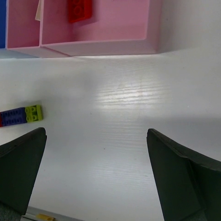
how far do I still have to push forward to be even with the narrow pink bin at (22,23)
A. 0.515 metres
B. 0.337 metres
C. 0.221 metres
C

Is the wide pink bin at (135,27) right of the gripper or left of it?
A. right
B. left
A

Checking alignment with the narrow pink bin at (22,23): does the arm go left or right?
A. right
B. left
B

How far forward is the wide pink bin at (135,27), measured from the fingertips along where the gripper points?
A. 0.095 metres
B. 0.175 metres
B

